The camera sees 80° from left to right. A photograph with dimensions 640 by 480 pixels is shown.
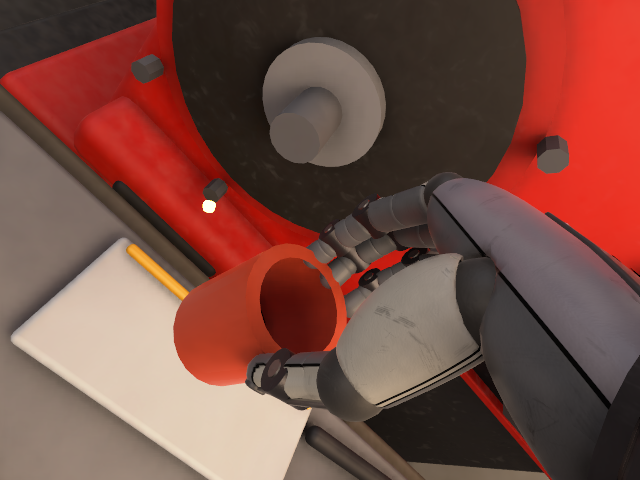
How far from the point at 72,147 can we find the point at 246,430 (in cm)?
86.1

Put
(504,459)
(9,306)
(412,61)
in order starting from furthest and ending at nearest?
(504,459)
(412,61)
(9,306)

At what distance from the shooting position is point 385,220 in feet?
0.460

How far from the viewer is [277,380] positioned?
11.3cm

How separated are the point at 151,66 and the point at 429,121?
44.7cm

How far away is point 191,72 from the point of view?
61.5 centimetres

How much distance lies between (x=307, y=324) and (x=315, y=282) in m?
0.022

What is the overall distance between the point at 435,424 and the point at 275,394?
3.460 feet

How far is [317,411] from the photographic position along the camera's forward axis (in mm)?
469

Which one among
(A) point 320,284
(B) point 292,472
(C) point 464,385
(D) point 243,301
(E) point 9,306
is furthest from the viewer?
(C) point 464,385

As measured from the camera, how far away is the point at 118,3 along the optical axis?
4.423ft

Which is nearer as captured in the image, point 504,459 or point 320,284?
point 320,284

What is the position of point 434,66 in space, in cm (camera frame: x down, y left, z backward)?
(-21.6, -14.3, -47.9)

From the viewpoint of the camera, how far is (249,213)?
34.23 inches

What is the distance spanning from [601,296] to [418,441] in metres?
1.231

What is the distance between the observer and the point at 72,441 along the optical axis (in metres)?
0.298

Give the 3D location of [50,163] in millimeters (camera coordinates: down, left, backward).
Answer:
(-69, 244, -349)

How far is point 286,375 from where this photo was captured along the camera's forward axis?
11.3 cm

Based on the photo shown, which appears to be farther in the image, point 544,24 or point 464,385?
point 464,385

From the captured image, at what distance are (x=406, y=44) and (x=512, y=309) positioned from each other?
1.592 feet

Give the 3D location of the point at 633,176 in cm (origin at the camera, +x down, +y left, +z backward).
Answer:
(-8.7, -43.1, -52.9)

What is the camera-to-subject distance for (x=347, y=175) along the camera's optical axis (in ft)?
2.077

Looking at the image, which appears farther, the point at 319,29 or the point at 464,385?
the point at 464,385
